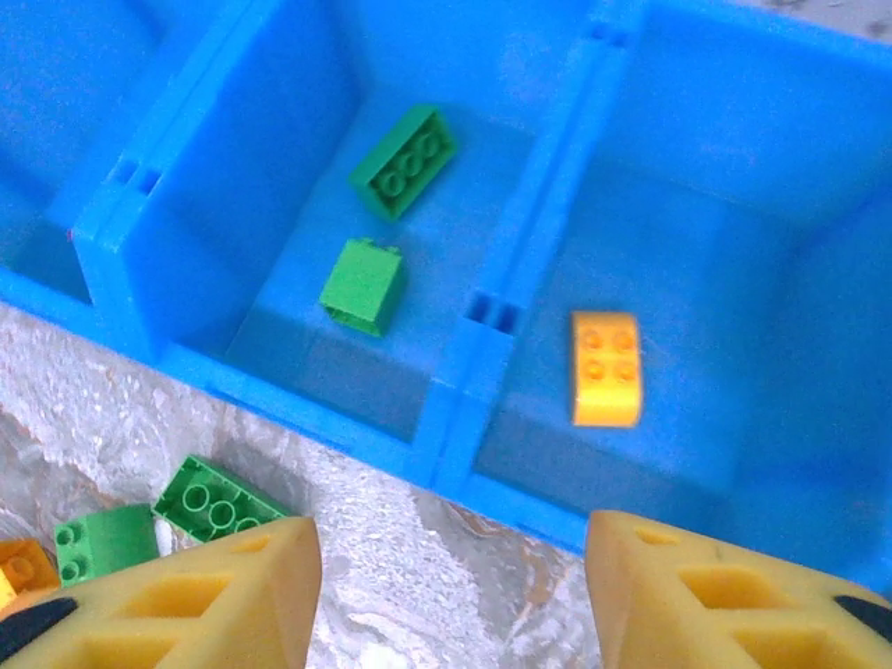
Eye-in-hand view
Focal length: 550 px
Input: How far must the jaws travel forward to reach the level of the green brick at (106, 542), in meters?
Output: about 0.123 m
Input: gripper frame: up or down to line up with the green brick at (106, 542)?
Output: down
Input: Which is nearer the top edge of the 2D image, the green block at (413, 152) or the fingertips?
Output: the green block at (413, 152)
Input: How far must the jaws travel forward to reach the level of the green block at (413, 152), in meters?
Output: about 0.257 m
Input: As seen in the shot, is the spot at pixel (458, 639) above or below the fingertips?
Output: below
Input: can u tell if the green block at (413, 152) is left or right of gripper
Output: left
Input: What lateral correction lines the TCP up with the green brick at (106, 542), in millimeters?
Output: left: 165 mm
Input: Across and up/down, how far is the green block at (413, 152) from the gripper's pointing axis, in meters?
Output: left: 0.020 m, up: 0.034 m
